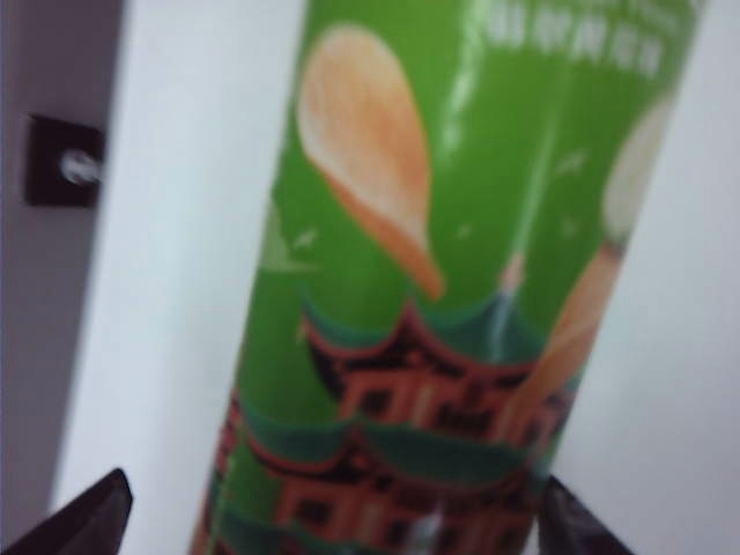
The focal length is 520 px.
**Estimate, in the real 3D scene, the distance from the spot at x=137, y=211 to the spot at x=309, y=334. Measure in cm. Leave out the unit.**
11.0

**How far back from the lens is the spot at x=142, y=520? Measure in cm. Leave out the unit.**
16.9

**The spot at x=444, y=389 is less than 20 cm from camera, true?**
Yes.

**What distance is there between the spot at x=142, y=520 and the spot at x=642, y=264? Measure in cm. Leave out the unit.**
16.6

